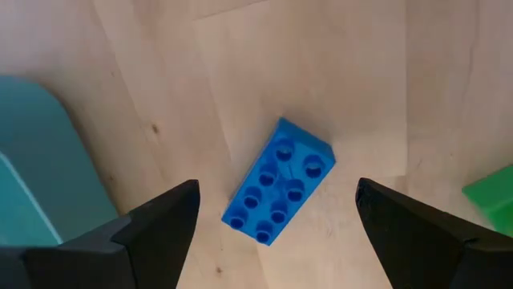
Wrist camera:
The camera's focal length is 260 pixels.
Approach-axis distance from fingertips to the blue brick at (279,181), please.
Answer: Roughly 2.8 cm.
